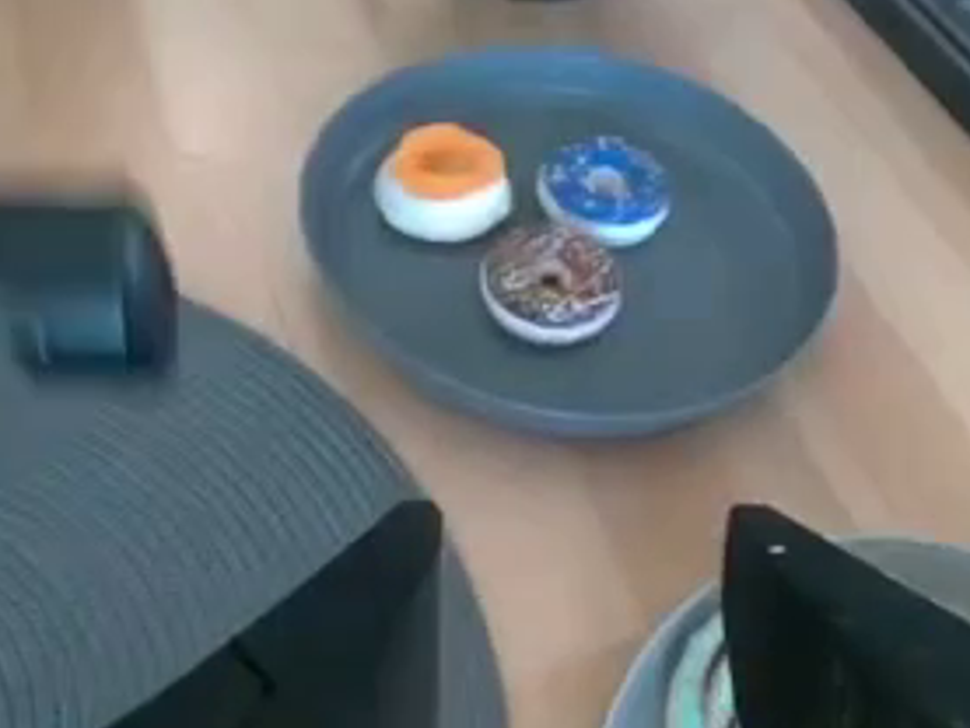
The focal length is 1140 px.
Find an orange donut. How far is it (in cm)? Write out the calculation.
Pixel: (442, 162)
Endpoints: (390, 161), (502, 161)
Size in the image = 502 - 390 = 112 px
Real size ≈ 4.1 cm
Depth = focal length * real size / size in the image = 1140 * 4.1 / 112 = 41.7 cm
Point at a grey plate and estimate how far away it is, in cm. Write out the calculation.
Pixel: (733, 278)
Endpoints: (309, 243), (835, 243)
Size in the image = 835 - 309 = 526 px
Real size ≈ 19.1 cm
Depth = focal length * real size / size in the image = 1140 * 19.1 / 526 = 41.4 cm
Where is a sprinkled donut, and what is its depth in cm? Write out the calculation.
Pixel: (544, 271)
Endpoints: (481, 285), (618, 285)
Size in the image = 618 - 481 = 137 px
Real size ≈ 4.7 cm
Depth = focal length * real size / size in the image = 1140 * 4.7 / 137 = 39.1 cm
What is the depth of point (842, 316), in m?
0.418
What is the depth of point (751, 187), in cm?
44.6
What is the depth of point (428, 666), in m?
0.089
